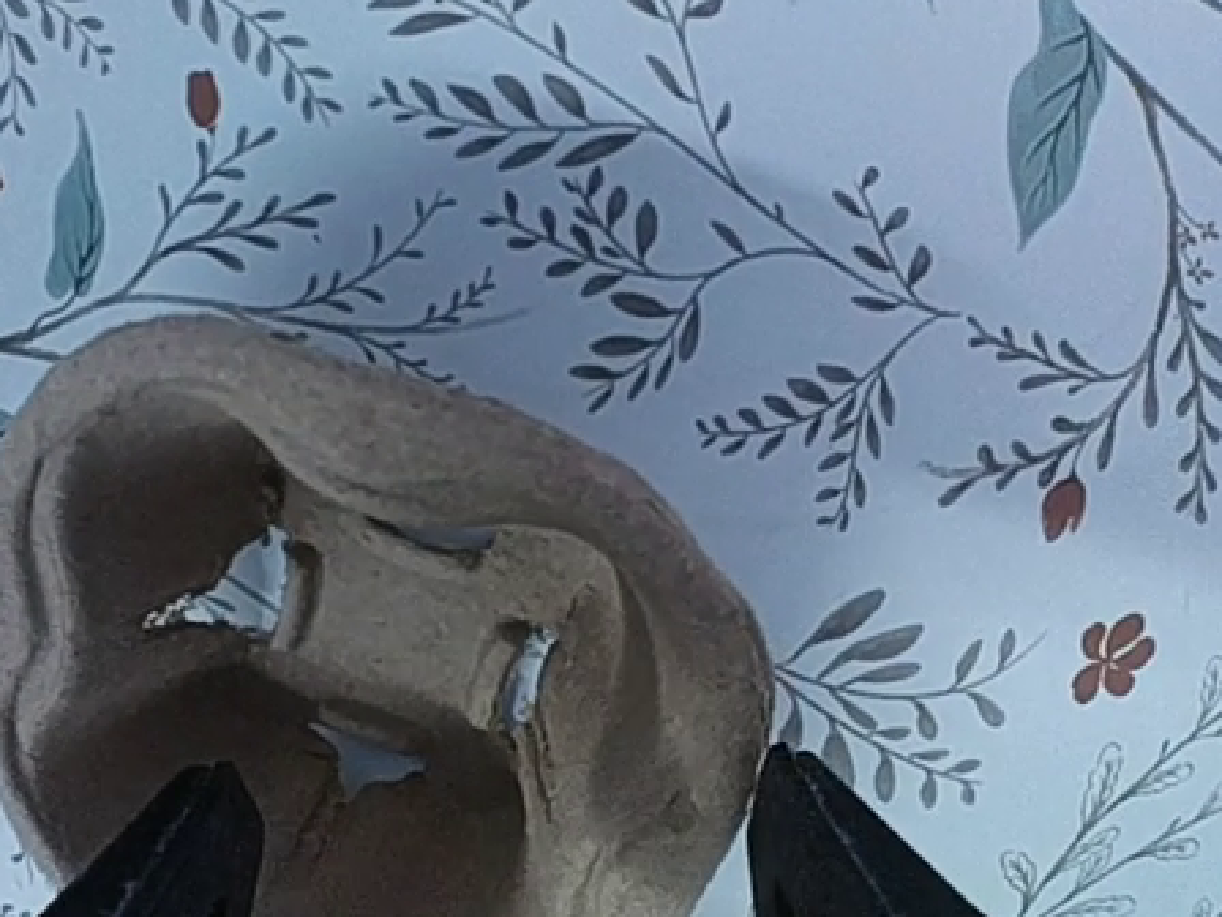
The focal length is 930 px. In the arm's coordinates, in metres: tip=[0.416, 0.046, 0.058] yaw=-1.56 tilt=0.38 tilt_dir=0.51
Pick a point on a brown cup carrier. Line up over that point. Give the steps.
Brown cup carrier: at (489, 727)
Where the gripper would land: (551, 637)
Offset right in the picture ≈ -0.010 m
Offset up in the picture ≈ -0.019 m
Picture right, in the arm's axes = (cos(yaw), sin(yaw)) = (cos(-1.56), sin(-1.56)) = (0.011, -1.000)
Picture up, in the arm's axes = (-sin(yaw), cos(yaw)) = (1.000, 0.011)
Move = offset right * picture right + offset up * picture up = -0.010 * (0.011, -1.000) + (-0.019) * (1.000, 0.011) = (-0.019, 0.010) m
New position = tip + move = (0.416, 0.046) + (-0.019, 0.010) = (0.397, 0.056) m
Distance to move = sqrt((-0.019)^2 + 0.010^2) = 0.021 m
Lined up before the move (within 0.02 m)? 0.021 >= 0.02, so no
